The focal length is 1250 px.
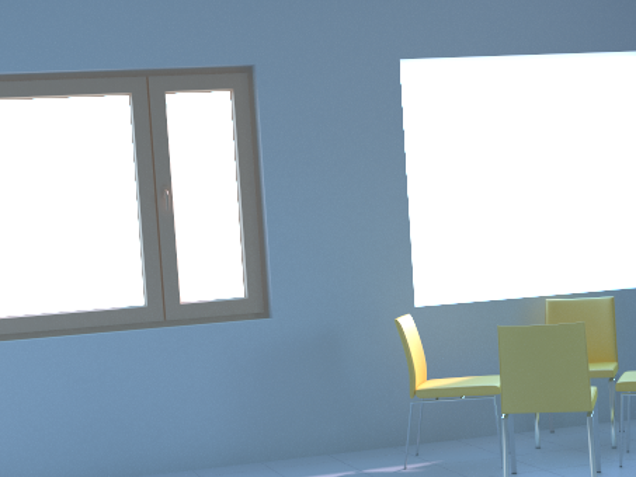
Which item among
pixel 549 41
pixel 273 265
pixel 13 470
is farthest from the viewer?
pixel 549 41

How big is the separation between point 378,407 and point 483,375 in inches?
23.7

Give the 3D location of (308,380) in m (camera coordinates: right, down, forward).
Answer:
(-0.05, 0.72, 6.25)

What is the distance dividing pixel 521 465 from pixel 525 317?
1.11 metres

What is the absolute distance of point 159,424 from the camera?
6.02 m

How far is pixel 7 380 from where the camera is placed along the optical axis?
5806 mm

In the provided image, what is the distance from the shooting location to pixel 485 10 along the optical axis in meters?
6.57

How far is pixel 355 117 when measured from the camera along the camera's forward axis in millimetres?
6351

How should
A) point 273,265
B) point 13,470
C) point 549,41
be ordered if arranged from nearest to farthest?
point 13,470 < point 273,265 < point 549,41

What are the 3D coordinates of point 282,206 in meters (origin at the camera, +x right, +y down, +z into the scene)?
(-0.18, -0.16, 6.23)

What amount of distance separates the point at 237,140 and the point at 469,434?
6.38 ft

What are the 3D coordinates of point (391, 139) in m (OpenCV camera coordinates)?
(0.37, -0.50, 6.41)

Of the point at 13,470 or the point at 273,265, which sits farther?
the point at 273,265

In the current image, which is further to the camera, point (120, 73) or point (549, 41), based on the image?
point (549, 41)

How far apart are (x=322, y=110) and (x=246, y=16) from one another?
0.60 meters

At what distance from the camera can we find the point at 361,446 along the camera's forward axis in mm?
6333

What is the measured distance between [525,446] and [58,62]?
2944mm

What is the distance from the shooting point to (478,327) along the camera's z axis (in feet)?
21.4

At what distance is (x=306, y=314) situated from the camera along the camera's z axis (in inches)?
246

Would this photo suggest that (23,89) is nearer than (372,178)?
Yes

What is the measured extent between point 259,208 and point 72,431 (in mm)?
1443

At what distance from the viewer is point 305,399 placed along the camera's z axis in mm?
6244

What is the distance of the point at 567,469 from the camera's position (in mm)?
5556
